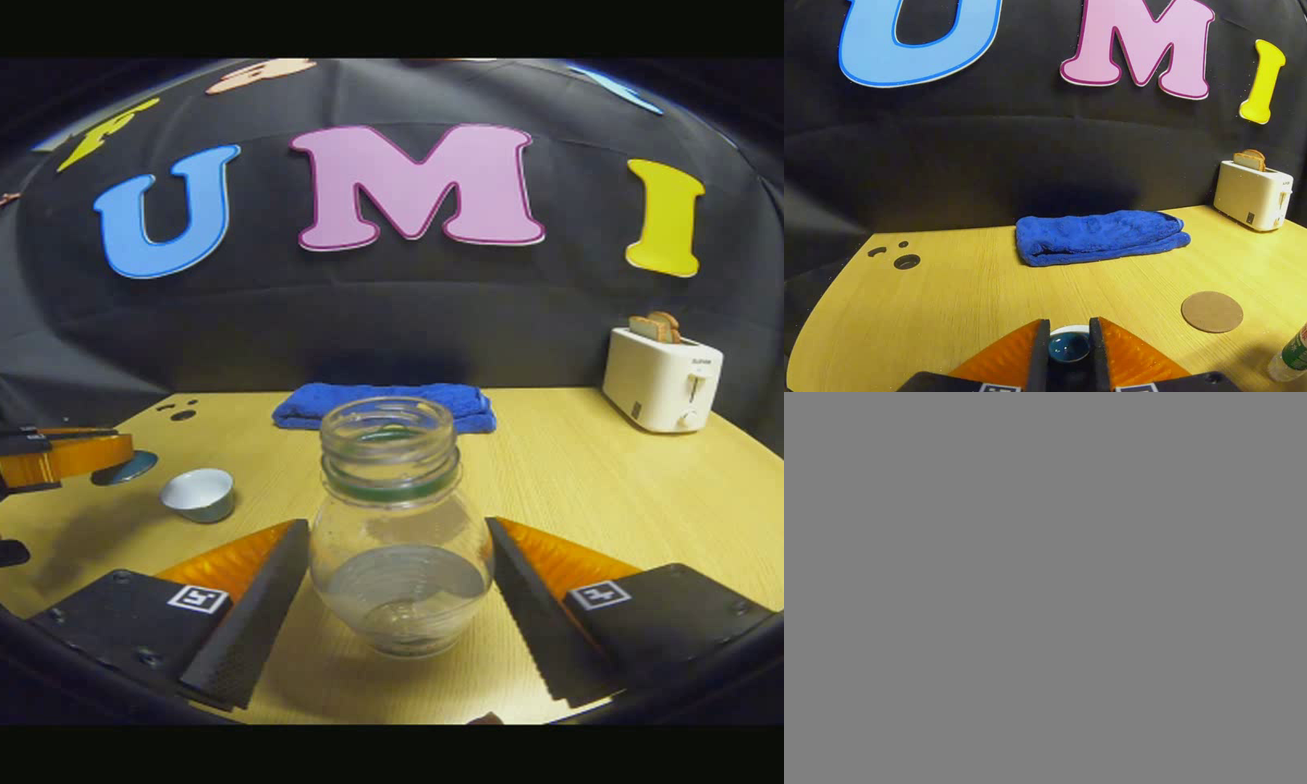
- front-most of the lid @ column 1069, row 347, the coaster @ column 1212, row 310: The lid.
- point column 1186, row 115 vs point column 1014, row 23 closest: Point column 1014, row 23.
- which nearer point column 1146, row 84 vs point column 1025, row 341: Point column 1025, row 341.
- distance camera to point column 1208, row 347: 21 cm.
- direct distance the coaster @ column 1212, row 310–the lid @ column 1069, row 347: 28 cm.
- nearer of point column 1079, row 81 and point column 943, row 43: Point column 943, row 43.
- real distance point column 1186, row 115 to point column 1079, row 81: 26 cm.
